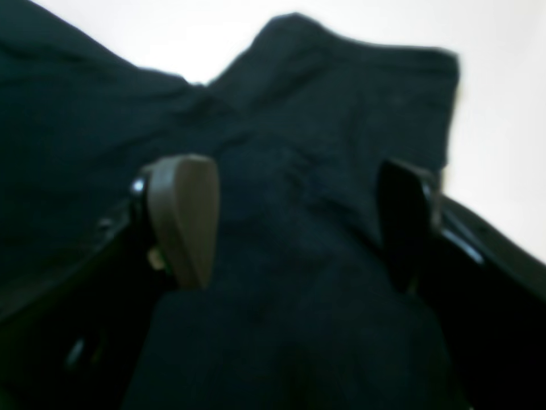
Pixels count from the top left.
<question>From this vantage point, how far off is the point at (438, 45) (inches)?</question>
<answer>10.6</answer>
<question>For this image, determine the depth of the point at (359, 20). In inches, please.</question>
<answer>11.0</answer>
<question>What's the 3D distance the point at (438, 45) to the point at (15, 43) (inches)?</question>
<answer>14.6</answer>
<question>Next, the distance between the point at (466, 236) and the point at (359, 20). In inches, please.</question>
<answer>10.9</answer>
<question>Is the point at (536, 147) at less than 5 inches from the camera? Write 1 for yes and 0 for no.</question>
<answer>0</answer>
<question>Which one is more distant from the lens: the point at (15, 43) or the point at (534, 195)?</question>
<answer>point at (15, 43)</answer>
